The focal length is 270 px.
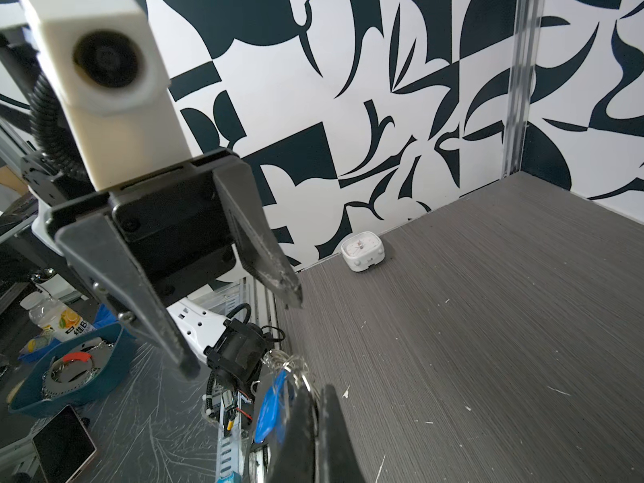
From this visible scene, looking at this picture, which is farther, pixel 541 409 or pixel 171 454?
pixel 171 454

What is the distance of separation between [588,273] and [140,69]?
0.653 metres

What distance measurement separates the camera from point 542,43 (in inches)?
23.45

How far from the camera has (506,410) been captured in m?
0.367

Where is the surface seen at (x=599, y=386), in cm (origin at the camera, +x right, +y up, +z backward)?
(36.2, -17.6, -36.0)

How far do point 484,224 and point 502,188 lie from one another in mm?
150

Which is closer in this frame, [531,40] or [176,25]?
[176,25]

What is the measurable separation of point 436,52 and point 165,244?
2.210ft

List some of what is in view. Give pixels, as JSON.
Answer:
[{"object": "blue tag", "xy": [271, 407]}]

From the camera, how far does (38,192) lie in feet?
0.664

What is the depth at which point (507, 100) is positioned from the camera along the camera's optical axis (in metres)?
0.688

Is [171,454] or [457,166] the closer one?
[171,454]

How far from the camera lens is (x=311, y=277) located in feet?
2.219

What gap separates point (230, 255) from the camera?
0.180 m

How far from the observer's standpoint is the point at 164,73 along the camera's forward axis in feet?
0.339

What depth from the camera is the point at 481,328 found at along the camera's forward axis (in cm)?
45.8

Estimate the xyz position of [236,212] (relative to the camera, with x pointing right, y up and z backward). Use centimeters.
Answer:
(-4.5, 1.4, -13.8)

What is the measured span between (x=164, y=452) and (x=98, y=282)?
1.680ft
